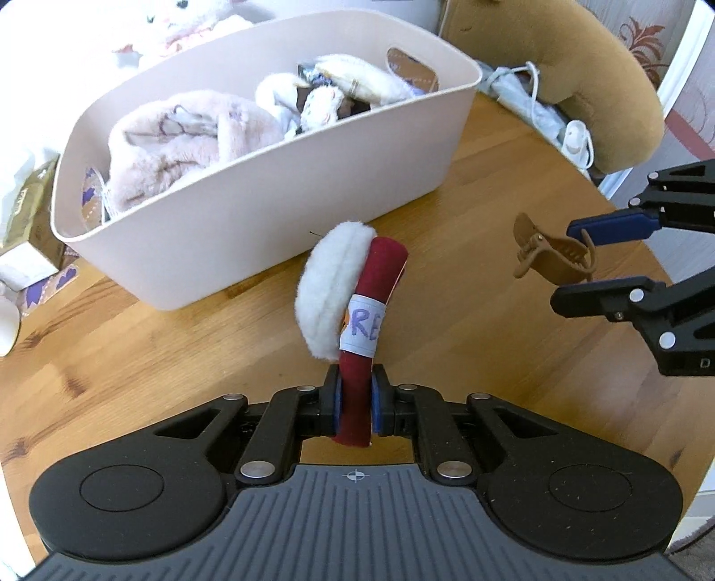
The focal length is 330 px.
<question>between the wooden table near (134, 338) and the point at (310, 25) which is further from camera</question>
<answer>the point at (310, 25)</answer>
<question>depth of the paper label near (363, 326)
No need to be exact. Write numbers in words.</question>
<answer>thirteen centimetres</answer>
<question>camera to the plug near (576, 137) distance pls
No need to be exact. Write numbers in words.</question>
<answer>thirty-nine centimetres</answer>
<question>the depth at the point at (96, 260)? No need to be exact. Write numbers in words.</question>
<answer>fourteen centimetres</answer>
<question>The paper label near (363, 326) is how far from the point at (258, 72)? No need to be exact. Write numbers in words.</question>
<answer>thirty centimetres</answer>
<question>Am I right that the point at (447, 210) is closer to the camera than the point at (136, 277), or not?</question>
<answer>no</answer>
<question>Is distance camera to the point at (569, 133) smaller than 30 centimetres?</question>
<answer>no</answer>
